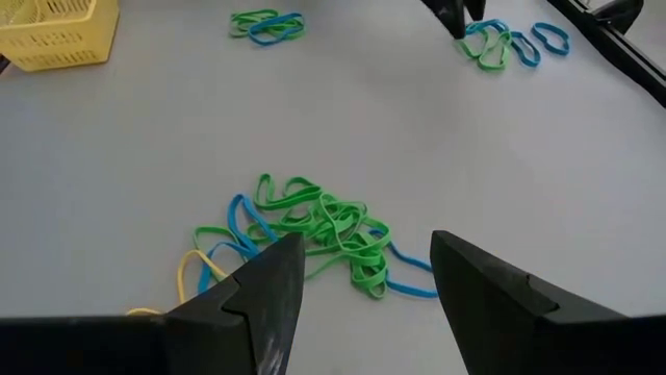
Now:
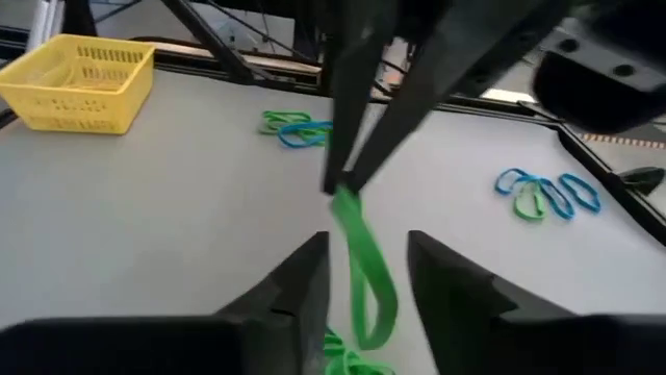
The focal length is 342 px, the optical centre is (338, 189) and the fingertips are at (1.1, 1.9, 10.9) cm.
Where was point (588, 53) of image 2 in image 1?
out of view
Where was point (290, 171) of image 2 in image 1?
[266, 72]
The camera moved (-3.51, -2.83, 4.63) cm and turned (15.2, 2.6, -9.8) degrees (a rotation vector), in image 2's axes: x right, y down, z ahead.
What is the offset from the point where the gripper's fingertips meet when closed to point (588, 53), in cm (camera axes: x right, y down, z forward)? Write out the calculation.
In image 1: out of view, so can't triangulate
Estimated depth ≈ 11.0 cm
Right of the camera ≈ 8.2 cm
Down from the camera ≈ -4.4 cm
From the fingertips = (right, down, depth) − fingertips = (8.2, -4.4, 11.0) − (1.1, 1.9, 10.9) = (7.1, -6.3, 0.1) cm
Is that point where the fingertips would close? no
